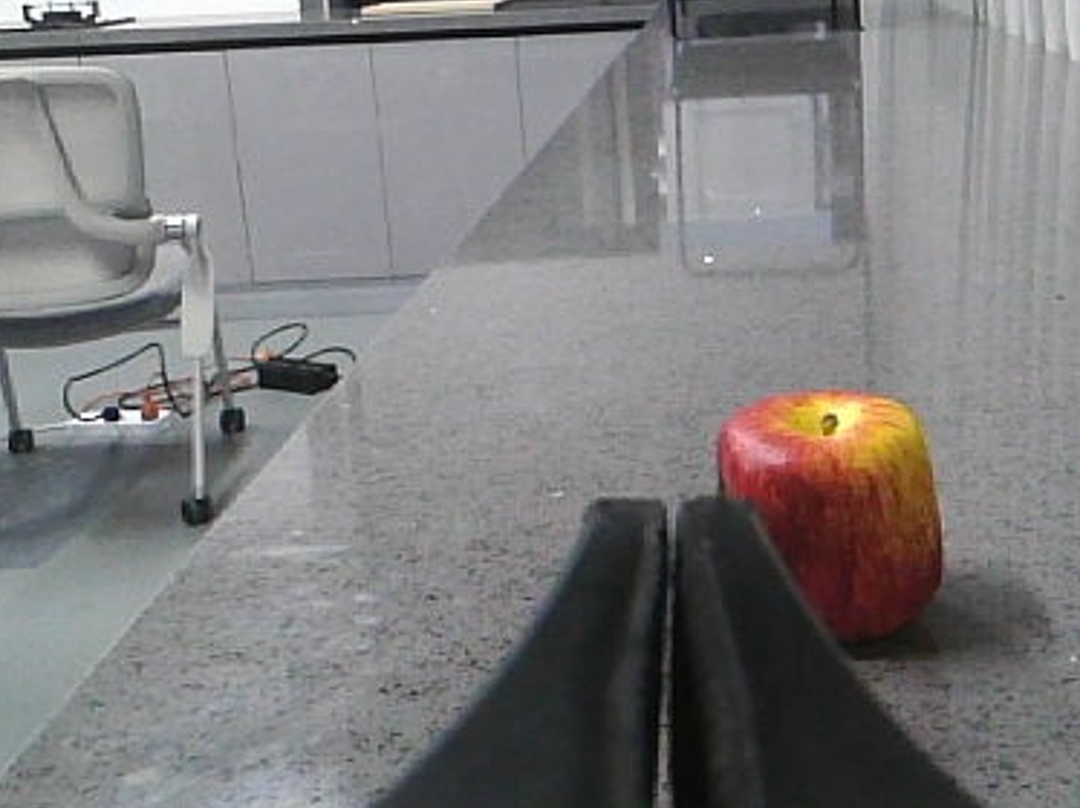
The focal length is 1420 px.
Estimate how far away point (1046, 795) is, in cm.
34.6
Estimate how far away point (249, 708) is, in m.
0.41
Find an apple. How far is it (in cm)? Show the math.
Location: (833, 466)
Opposite edges: (775, 396), (928, 596)
Span in the image = √((928 − 775)² + (596 − 396)²) = 252 px
True span ≈ 7.5 cm
Depth = focal length × true span ÷ span in the image = 1420 × 7.5 ÷ 252 = 42.3 cm
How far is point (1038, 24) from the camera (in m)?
2.20
